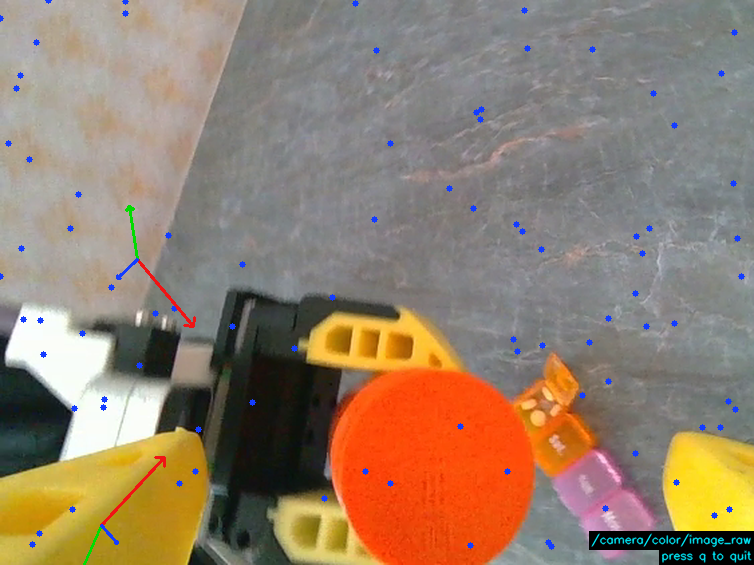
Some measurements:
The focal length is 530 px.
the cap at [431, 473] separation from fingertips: 4 centimetres
